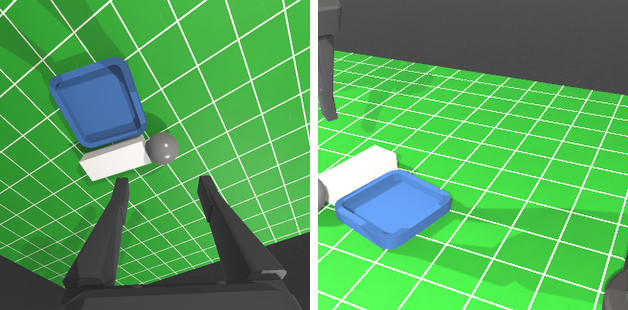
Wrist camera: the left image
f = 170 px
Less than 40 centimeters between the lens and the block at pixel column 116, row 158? Yes.
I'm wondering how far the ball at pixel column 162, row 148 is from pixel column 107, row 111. About 8.6 centimeters.
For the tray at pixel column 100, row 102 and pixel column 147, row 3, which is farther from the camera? The tray at pixel column 100, row 102 is further away.
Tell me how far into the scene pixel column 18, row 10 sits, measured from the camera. Approximately 17.1 centimeters.
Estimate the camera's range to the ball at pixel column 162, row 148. I'd estimate 20.6 centimeters.
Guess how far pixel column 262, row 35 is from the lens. About 18.2 centimeters.
